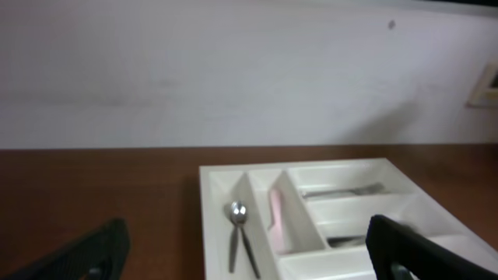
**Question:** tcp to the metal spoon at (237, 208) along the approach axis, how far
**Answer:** 28.0 centimeters.

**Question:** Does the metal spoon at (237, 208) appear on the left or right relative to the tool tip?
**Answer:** Left.

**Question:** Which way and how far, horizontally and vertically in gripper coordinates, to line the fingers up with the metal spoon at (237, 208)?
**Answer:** 2.1 centimeters left, 23.5 centimeters down.

